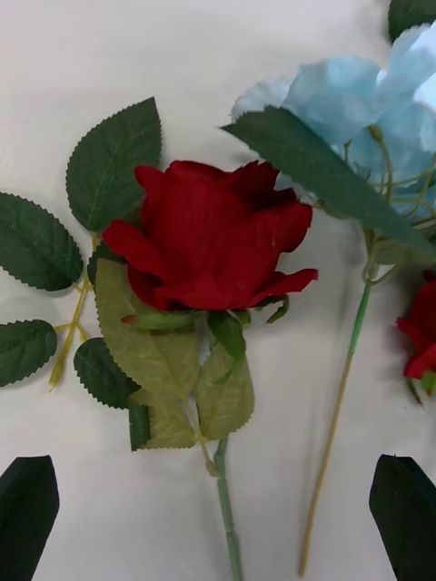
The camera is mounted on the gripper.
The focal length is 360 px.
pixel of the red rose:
[213, 236]
